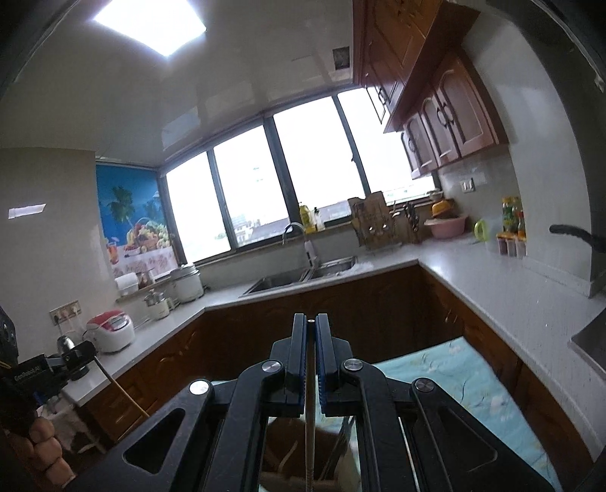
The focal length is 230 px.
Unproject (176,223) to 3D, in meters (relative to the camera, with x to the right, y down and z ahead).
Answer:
(-1.478, -0.401, 2.311)

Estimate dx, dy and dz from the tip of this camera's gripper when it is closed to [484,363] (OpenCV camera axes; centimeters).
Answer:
(37.2, 18.5, 21.7)

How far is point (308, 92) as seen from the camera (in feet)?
5.843

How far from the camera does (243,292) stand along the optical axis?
5.242 ft

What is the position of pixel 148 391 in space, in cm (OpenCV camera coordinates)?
(-80.7, 67.7, 83.3)

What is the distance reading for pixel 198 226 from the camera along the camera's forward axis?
7.577 ft

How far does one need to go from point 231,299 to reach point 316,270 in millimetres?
622

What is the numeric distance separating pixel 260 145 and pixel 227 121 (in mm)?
432

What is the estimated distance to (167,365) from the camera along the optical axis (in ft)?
3.366

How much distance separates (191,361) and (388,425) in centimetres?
154.2

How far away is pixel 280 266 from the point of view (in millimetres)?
2041

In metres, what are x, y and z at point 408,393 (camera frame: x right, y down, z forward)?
(0.033, 0.044, 0.062)

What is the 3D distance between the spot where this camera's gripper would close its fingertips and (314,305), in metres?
1.209

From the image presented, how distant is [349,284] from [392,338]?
43.6 cm

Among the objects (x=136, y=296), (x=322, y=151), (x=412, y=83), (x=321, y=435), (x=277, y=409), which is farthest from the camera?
(x=322, y=151)

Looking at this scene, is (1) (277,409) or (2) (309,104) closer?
(1) (277,409)

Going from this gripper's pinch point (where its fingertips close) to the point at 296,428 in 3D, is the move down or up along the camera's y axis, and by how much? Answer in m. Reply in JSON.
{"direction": "down", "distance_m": 0.173}

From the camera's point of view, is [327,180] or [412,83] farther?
[327,180]

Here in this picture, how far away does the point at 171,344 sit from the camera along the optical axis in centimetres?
110.1

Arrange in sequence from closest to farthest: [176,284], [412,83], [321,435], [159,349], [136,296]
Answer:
[321,435]
[412,83]
[159,349]
[136,296]
[176,284]

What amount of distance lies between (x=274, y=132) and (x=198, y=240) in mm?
1373

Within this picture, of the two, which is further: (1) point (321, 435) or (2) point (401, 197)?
(2) point (401, 197)

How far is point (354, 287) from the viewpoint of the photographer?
1261mm

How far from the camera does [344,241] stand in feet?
6.135

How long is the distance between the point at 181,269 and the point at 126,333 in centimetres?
83.5

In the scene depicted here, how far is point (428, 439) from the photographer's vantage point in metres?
0.042

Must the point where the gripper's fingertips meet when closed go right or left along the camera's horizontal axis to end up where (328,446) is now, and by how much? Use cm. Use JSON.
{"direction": "right", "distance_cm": 2.6}
